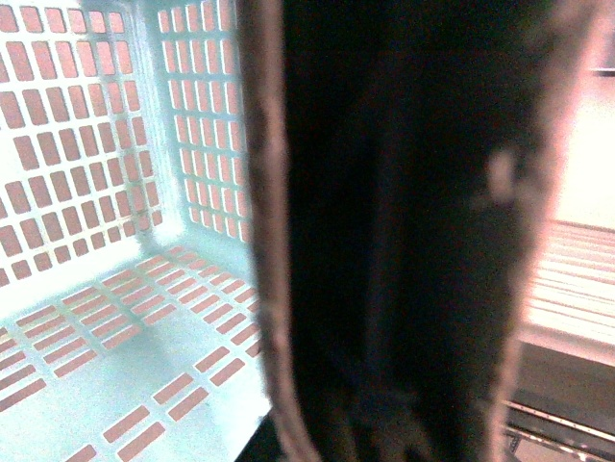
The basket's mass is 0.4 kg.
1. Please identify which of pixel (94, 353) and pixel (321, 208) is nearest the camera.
pixel (321, 208)
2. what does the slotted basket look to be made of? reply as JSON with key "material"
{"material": "plastic"}
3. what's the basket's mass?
0.4 kg
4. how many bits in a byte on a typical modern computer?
8 bits
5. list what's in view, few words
pale plastic basket, large dark blurred object, ridged pale surface
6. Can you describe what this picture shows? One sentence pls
A close-up view into a pale blue-white slotted basket, with a large dark out-of-focus object blocking much of the middle and right.
